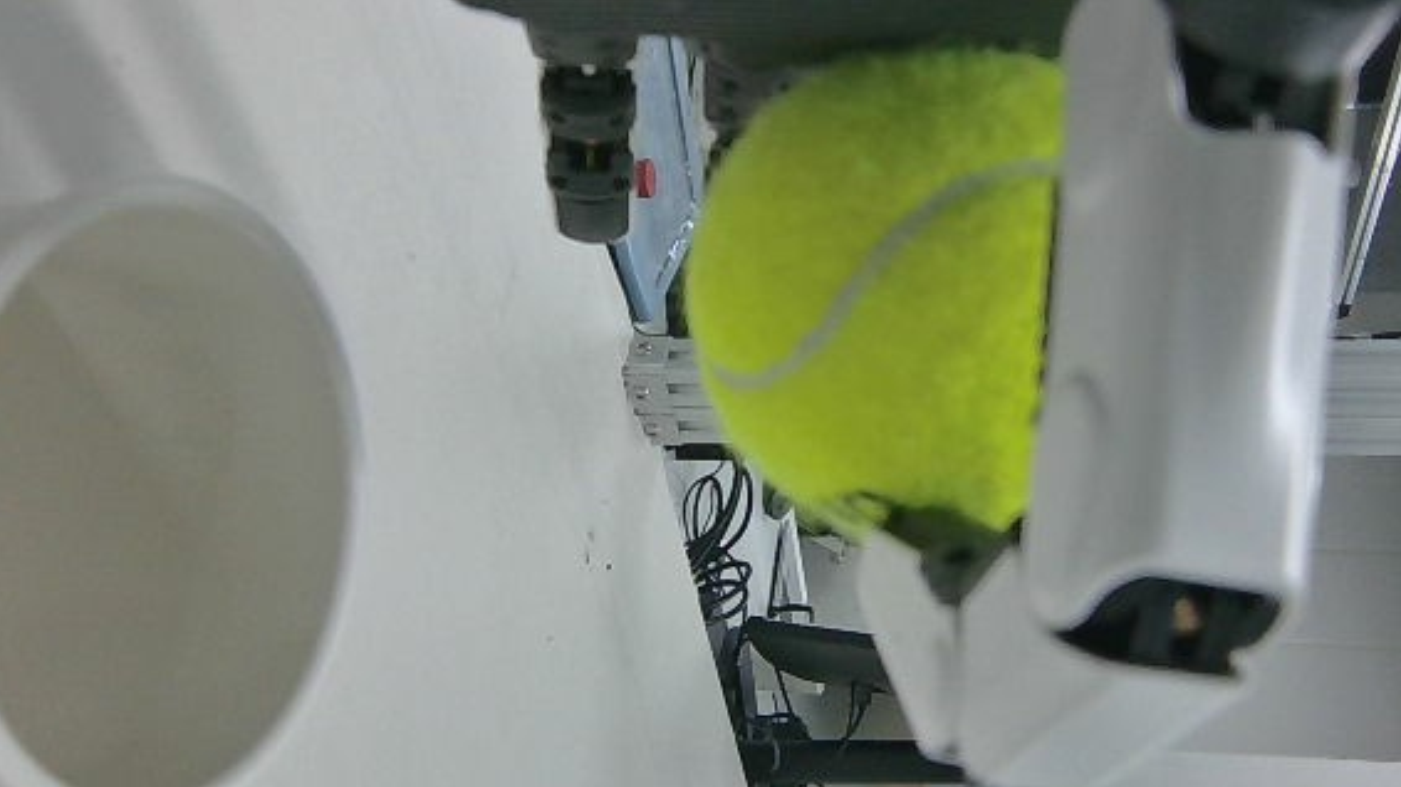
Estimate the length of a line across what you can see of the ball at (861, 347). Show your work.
Actual span ≈ 4.2 cm
Opposite edges: (845, 534), (887, 56)
Apparent span = √((887 - 845)² + (534 - 56)²) = 480 px
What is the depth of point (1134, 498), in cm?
6.7
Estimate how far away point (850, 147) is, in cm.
9.6
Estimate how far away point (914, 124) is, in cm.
9.6
